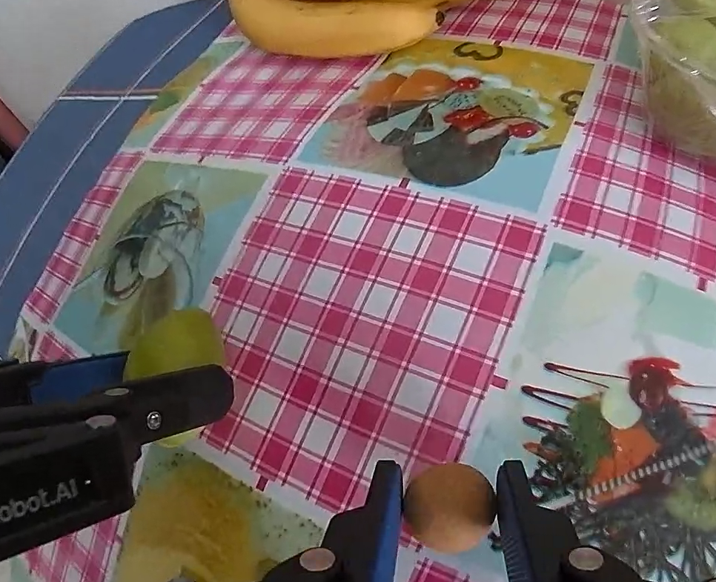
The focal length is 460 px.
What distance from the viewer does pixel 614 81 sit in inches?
7.22

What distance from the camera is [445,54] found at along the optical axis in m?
0.223

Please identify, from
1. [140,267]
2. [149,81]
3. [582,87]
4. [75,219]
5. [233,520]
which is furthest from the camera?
[149,81]

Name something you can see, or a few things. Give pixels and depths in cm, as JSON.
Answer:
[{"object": "tablecloth", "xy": [388, 308], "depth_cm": 16.1}]

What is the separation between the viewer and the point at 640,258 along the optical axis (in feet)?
0.453

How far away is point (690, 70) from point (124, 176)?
300 millimetres

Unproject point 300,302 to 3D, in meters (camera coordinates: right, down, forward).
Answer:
(-0.022, 0.004, 0.174)

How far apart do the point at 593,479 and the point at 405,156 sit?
0.146 m

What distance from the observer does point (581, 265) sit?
5.69 inches

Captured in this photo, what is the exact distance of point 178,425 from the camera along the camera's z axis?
122 mm

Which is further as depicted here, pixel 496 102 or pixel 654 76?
pixel 496 102

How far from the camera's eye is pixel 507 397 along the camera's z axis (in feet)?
0.442

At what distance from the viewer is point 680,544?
0.314 feet

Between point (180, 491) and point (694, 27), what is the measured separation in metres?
0.299

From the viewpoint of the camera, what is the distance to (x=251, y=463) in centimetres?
15.3

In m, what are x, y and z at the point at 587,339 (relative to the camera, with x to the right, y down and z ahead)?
(0.074, 0.014, 0.134)

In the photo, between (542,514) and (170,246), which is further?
(170,246)

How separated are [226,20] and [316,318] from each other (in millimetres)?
316
